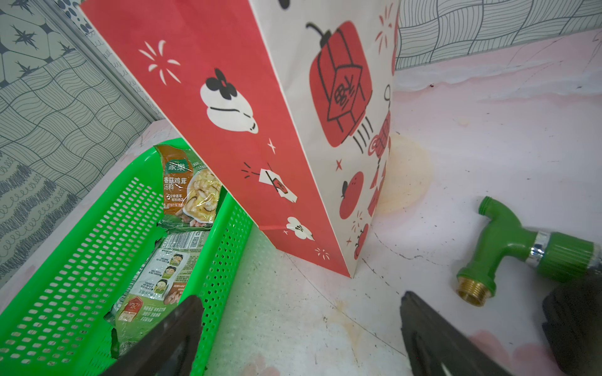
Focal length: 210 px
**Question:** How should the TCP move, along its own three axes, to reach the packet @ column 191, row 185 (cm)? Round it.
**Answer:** Left: 19 cm, down: 8 cm, forward: 27 cm.

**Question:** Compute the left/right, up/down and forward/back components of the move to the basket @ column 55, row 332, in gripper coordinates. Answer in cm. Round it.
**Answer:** Left: 31 cm, down: 19 cm, forward: 9 cm.

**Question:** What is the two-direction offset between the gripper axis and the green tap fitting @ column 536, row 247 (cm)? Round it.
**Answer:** Right: 20 cm, down: 4 cm.

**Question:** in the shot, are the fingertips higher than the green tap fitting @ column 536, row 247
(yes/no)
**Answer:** No.

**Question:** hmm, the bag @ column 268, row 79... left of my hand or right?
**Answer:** Left.

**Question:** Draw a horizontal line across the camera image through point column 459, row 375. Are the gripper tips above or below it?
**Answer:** Above.

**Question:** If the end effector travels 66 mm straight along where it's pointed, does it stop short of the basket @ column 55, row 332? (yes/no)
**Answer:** Yes.

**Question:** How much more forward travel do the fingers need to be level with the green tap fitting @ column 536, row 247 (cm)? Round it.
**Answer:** ~8 cm.

